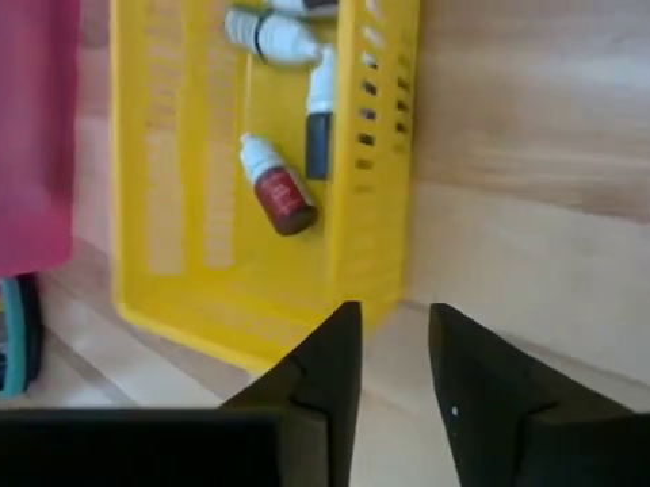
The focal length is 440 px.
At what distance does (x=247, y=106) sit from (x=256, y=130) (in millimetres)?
13

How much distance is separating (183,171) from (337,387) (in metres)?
0.15

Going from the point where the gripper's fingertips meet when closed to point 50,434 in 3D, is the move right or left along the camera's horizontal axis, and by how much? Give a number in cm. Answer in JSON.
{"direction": "left", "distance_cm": 4.0}

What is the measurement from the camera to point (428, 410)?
0.16m

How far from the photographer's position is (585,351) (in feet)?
0.42

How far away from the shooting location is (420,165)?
158 millimetres

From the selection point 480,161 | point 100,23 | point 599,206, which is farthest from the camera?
point 100,23

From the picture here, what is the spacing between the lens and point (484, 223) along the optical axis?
145mm

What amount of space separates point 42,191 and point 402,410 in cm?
29.5

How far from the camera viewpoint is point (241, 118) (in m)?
0.20

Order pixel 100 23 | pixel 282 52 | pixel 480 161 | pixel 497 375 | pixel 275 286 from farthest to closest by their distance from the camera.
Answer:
pixel 100 23
pixel 275 286
pixel 282 52
pixel 480 161
pixel 497 375

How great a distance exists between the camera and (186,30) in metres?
0.19

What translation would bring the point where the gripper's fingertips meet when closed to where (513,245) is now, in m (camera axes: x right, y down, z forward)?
(0.043, -0.019, 0.031)

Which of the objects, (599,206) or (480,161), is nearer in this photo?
(599,206)

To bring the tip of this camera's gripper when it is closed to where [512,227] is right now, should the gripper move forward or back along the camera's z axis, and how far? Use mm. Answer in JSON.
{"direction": "forward", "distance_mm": 31}

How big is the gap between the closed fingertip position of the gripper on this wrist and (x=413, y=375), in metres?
0.07

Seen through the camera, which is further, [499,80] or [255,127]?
[255,127]

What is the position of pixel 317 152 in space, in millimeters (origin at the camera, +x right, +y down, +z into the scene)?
(-3, -34, 165)

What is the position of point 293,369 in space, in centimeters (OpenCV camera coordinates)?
(-0.5, 2.0, 7.0)

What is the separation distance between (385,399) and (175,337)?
0.276ft

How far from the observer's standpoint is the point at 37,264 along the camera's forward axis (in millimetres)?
331

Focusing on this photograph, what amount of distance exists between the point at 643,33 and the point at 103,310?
1.105 feet

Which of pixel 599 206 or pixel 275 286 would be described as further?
pixel 275 286

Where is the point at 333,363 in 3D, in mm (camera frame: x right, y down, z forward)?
(2, 20, 73)

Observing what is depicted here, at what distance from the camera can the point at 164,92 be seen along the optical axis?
0.606 ft

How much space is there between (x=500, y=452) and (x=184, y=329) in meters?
0.12

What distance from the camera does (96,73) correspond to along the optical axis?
0.998 ft
